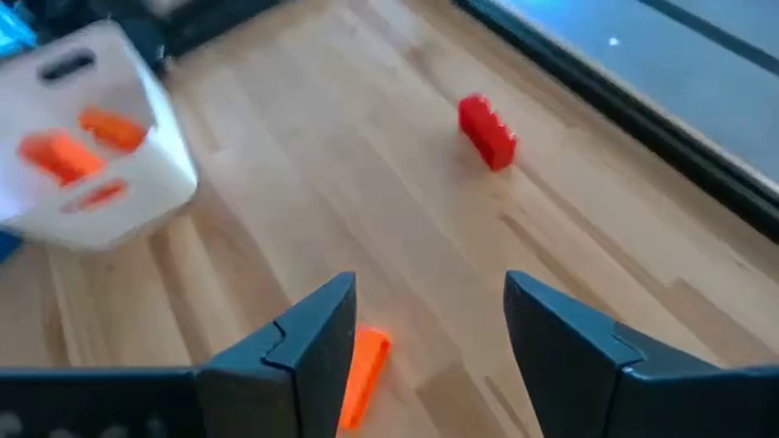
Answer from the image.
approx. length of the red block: 7.2 centimeters
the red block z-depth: 34.4 centimeters
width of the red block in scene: 3.2 centimeters
